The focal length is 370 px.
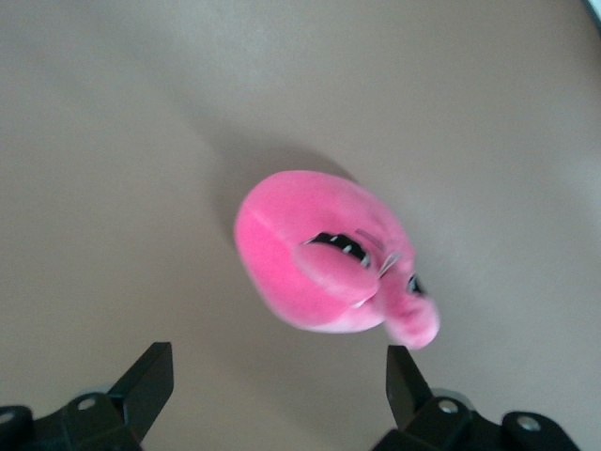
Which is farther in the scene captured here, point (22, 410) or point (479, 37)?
point (479, 37)

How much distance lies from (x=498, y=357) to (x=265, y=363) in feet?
0.994

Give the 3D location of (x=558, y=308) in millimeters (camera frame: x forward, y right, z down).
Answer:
(456, 322, 100)

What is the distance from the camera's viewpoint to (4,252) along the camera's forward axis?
0.421 m

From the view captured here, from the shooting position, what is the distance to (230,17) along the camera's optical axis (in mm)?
360

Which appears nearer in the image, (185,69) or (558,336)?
(185,69)

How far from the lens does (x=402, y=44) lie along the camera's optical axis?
0.367m

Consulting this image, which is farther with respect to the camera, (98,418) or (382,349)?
(382,349)

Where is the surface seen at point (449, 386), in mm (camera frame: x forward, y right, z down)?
(475, 192, 207)

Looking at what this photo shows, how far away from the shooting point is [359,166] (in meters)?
0.396

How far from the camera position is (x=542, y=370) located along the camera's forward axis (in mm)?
479

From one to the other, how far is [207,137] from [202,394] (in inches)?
12.79

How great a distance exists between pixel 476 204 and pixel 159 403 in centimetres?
38.4

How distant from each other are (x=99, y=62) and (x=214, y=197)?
17.8 centimetres

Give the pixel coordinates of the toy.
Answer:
(324, 267)

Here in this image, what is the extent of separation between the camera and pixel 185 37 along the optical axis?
363 mm

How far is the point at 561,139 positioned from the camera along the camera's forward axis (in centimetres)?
39.6

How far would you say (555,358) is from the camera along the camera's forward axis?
0.476m
